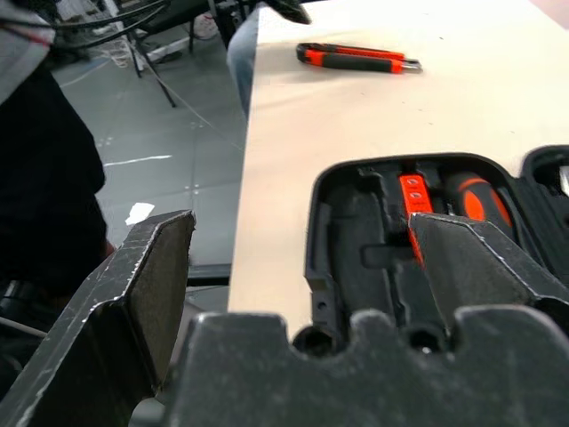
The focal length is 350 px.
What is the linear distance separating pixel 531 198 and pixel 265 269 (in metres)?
0.182

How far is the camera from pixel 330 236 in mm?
243

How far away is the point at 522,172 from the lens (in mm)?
248

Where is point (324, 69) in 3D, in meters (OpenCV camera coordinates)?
(0.052, -0.173, 0.427)

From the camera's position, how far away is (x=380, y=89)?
0.381 metres

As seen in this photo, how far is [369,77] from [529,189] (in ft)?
0.736

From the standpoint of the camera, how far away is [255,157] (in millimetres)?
332

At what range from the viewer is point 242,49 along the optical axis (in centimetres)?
95.8

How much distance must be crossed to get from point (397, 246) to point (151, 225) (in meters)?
0.193

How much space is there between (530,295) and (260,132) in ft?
1.049

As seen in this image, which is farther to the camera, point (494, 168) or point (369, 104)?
point (369, 104)

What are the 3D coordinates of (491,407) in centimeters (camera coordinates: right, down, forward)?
(2.4, 2.3, 4.1)

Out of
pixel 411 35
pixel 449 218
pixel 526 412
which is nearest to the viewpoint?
pixel 526 412

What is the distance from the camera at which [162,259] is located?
7.3 cm

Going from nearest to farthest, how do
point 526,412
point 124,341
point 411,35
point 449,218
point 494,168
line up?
point 526,412 < point 124,341 < point 449,218 < point 494,168 < point 411,35

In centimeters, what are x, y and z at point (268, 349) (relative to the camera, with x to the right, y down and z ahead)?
(-0.2, 1.9, 4.8)

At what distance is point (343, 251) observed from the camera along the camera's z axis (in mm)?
236

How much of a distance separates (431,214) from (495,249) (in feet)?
0.093

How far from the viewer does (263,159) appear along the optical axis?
0.328 m

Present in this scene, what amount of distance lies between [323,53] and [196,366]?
43.3 centimetres

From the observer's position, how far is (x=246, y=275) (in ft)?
0.802

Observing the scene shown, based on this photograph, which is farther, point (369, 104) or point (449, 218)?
point (369, 104)

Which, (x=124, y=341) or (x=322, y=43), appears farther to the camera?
(x=322, y=43)
